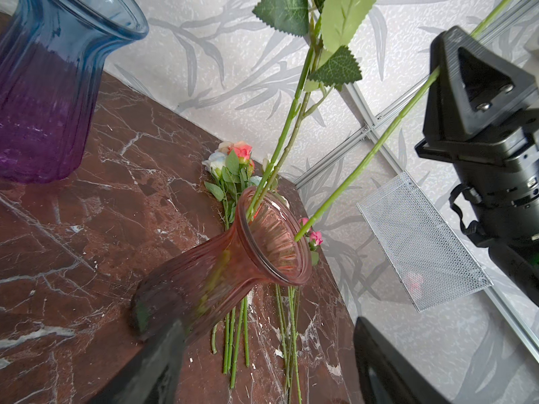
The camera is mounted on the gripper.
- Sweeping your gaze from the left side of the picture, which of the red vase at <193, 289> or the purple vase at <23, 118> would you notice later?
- the red vase
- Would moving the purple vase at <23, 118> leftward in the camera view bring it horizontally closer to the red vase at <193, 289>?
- no
